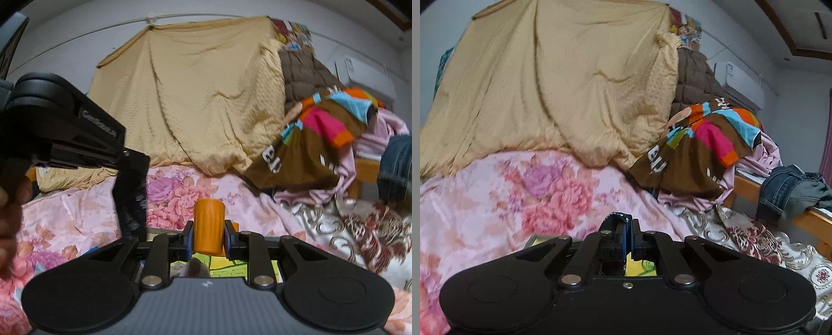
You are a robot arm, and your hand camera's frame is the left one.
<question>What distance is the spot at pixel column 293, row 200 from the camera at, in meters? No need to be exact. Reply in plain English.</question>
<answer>From the lens, the spot at pixel column 293, row 200 is about 0.50 m away.</answer>
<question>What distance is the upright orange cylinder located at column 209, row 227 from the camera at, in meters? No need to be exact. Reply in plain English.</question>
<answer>From the lens, the upright orange cylinder located at column 209, row 227 is about 0.12 m away.</answer>
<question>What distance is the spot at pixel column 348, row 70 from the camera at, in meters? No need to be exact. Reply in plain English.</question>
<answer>From the lens, the spot at pixel column 348, row 70 is about 1.02 m away.</answer>
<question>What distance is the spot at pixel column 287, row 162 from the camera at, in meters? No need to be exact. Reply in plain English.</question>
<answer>From the lens, the spot at pixel column 287, row 162 is about 0.54 m away.</answer>
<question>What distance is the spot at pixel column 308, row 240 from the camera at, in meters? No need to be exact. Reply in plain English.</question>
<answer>From the lens, the spot at pixel column 308, row 240 is about 0.35 m away.</answer>
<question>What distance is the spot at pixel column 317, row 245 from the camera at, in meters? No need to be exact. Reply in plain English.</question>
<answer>From the lens, the spot at pixel column 317, row 245 is about 0.32 m away.</answer>
